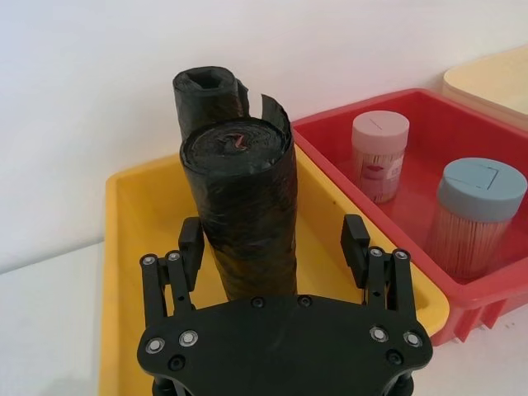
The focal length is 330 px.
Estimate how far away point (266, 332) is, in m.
0.090
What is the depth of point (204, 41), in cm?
27.5
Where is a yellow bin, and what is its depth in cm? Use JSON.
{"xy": [124, 273], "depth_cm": 23.5}
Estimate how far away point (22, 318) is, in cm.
28.3
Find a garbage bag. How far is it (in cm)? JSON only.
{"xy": [240, 214], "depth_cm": 13.2}
